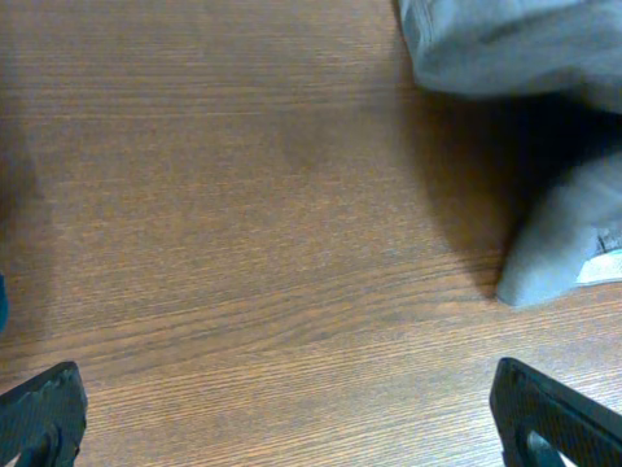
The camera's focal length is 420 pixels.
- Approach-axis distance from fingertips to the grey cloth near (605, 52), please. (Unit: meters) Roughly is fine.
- Approximately 0.21 m.
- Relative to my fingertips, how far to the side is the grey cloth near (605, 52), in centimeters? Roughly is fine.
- Roughly 19 cm right.
